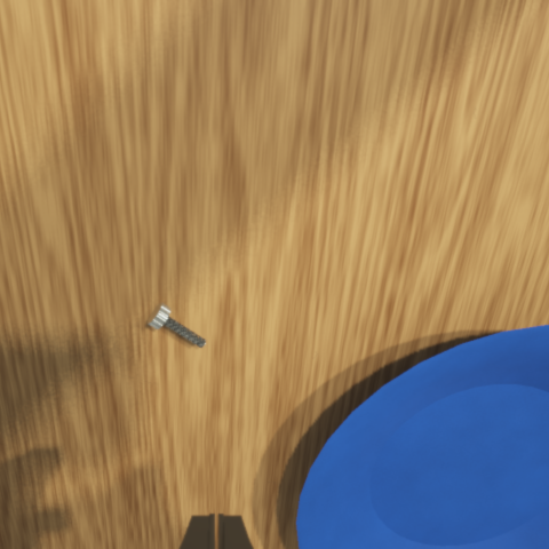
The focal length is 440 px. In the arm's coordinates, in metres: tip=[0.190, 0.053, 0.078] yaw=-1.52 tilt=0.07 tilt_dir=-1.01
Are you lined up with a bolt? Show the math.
Bolt: at (172, 324)
Going straight down, the gripper lands at: (204, 336)
Offset right in the image ≈ -0.013 m
Offset up in the image ≈ 0.010 m
Image right, in the arm's axes = (cos(yaw), sin(yaw)) = (cos(-1.52), sin(-1.52)) = (0.051, -0.999)
Image up, in the arm's axes = (-sin(yaw), cos(yaw)) = (0.999, 0.051)
Move = offset right × image right + offset up × image up = -0.013 × (0.051, -0.999) + 0.010 × (0.999, 0.051) = (0.009, 0.013) m
Target = tip + move = (0.190, 0.053) + (0.009, 0.013) = (0.199, 0.066) m
Length of the move = √(0.009² + 0.013²) = 0.016 m
Lined up (within 0.02 m)? 0.016 < 0.02, so yes
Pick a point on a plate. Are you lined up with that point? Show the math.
Plate: at (460, 453)
Going straight down, the gripper lands at: (204, 336)
Offset right in the image ≈ 0.117 m
Offset up in the image ≈ -0.062 m
Image right, in the arm's axes = (cos(yaw), sin(yaw)) = (cos(-1.52), sin(-1.52)) = (0.051, -0.999)
Image up, in the arm's axes = (-sin(yaw), cos(yaw)) = (0.999, 0.051)
Move = offset right × image right + offset up × image up = 0.117 × (0.051, -0.999) + (-0.062) × (0.999, 0.051) = (-0.056, -0.120) m
Target = tip + move = (0.190, 0.053) + (-0.056, -0.120) = (0.134, -0.067) m
Length of the move = √((-0.056)² + (-0.120)²) = 0.132 m
Lined up (within 0.02 m)? 0.132 ≥ 0.02, so no
